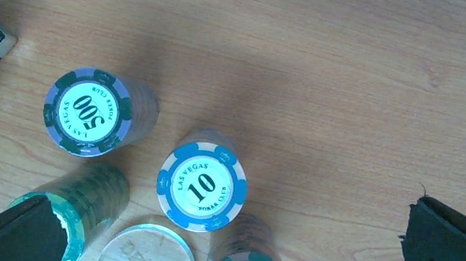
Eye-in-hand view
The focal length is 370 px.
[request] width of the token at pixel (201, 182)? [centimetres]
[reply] 4.0 cm
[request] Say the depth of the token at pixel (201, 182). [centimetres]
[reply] 16.2 cm
